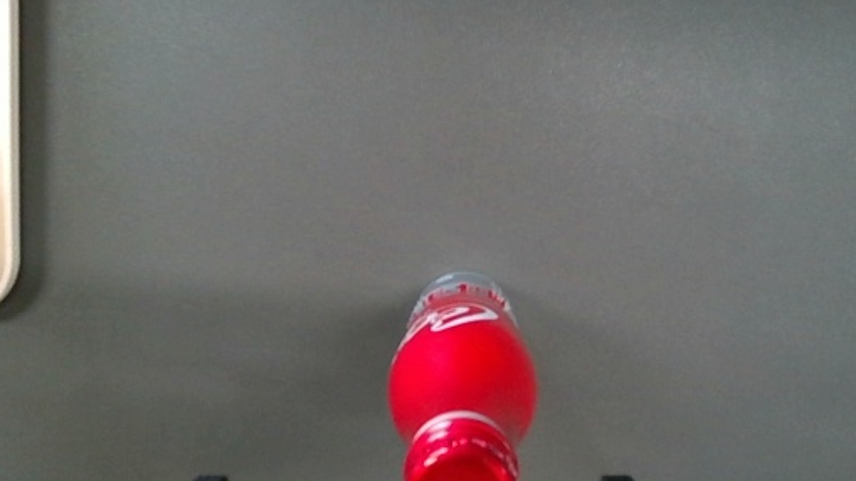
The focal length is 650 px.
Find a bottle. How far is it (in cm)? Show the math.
Pixel: (461, 375)
Edges: (391, 410), (533, 410)
Size in the image = 533 - 391 = 142 px
Real size ≈ 4.5 cm
Distance from the camera = focal length * real size / size in the image = 650 * 4.5 / 142 = 20.6 cm
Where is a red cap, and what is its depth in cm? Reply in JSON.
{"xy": [461, 468], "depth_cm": 14.5}
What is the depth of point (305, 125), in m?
0.315
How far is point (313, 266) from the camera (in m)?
0.325
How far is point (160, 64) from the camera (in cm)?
31.2
